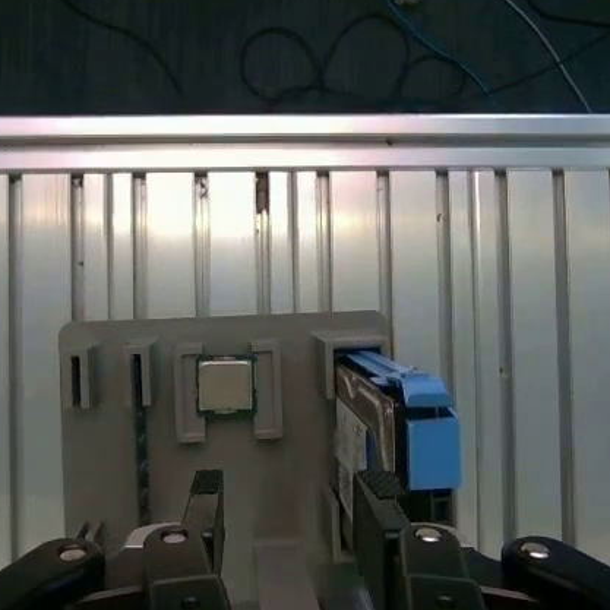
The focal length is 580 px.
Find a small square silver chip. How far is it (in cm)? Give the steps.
Position in the image: (226, 388)
Edges: (225, 357), (225, 413)
Size in the image = 413 − 357 = 56 px
True size ≈ 3.4 cm
Depth = focal length × true size / size in the image = 580 × 3.4 / 56 = 35.2 cm
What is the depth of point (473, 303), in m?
0.385
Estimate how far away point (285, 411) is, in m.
0.365
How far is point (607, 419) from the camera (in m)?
0.383
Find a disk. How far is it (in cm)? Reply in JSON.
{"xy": [394, 420], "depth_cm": 22.1}
